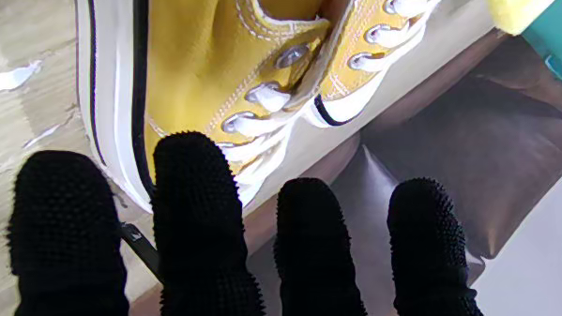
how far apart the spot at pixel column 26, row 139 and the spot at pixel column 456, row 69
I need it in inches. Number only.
22.5

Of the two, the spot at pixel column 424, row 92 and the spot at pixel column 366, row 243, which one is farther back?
spot at pixel column 424, row 92

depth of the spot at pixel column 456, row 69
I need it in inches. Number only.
25.9

